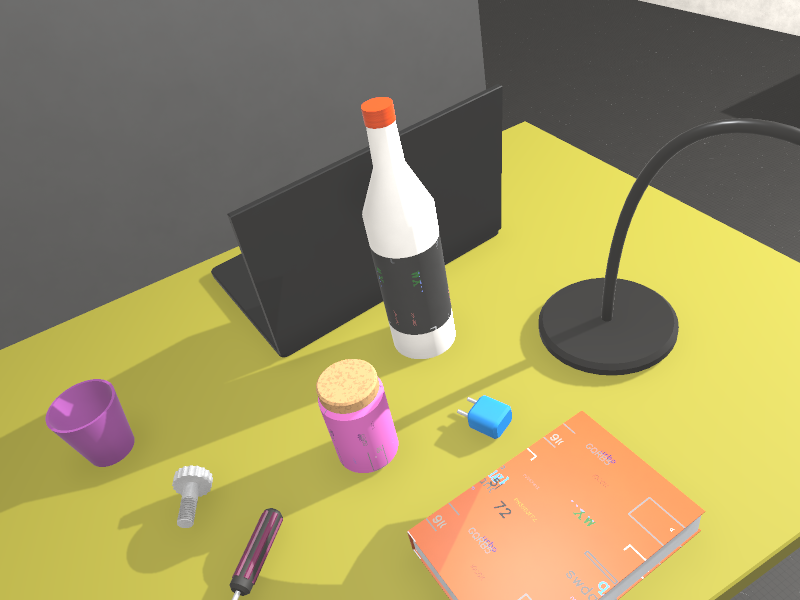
Give me the range from the camera to the cup seen at (98,435). (in millimeters) Answer in JSON.
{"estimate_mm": 701}
is the bottle seen at (405,242) closer than 1500 millimetres to the camera
Answer in JSON.
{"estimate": true}
What's the distance from my viewpoint to the bolt seen at (190,490), in millimeters? Answer in JSON.
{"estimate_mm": 662}
Based on this photo, what's the distance between the spot at pixel (592,65) and the bottle seen at (405,242), in millimeters? Answer in JSON.
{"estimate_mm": 3147}
